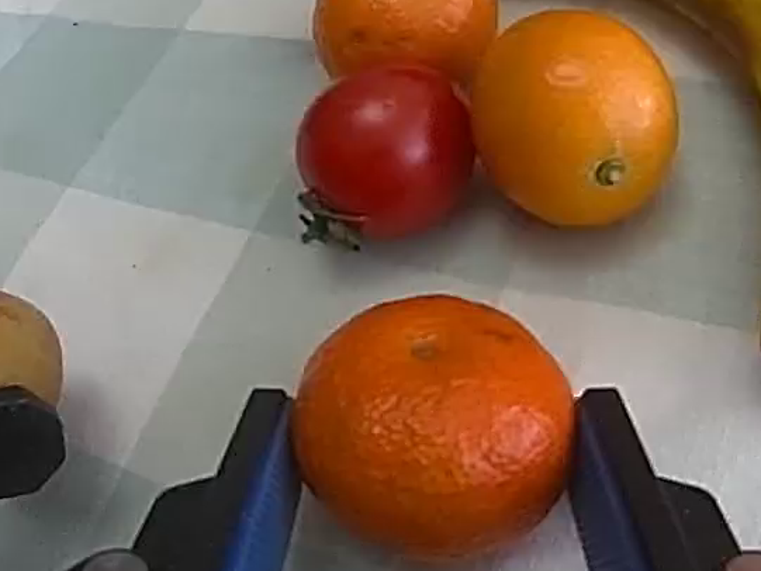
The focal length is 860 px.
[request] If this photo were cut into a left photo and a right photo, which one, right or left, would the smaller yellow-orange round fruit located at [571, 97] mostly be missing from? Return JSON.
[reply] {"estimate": "left"}
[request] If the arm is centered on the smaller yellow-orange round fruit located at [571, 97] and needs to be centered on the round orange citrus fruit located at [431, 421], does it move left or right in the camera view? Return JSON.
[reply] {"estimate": "left"}
